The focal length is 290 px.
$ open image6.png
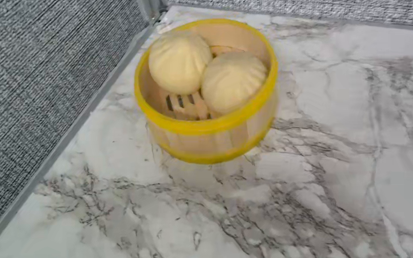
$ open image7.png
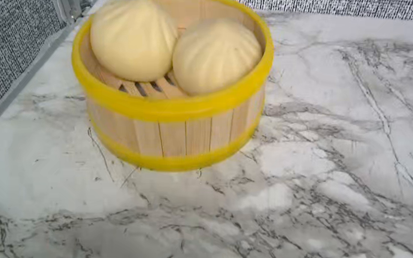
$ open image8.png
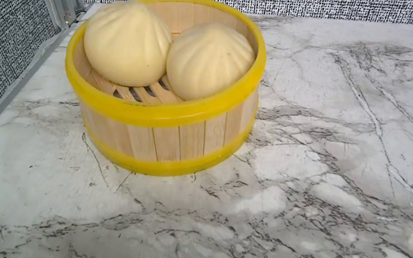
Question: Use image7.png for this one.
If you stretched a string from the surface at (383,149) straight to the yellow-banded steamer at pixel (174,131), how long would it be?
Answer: 0.177 meters

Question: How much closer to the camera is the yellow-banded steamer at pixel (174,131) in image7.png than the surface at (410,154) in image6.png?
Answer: 0.102 meters

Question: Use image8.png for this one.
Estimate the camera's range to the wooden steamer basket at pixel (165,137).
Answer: 0.196 meters

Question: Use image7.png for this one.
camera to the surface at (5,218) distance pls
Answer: 0.197 meters

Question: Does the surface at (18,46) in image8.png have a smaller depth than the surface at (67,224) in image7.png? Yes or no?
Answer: no

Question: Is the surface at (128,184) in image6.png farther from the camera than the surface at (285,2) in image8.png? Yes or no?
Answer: no

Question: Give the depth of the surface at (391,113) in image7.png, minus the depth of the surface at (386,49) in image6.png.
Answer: -0.105 meters

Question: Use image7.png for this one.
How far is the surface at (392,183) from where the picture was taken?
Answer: 0.225 meters

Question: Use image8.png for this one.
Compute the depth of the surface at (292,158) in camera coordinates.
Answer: 0.241 meters

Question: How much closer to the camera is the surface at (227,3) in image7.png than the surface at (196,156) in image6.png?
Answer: 0.043 meters

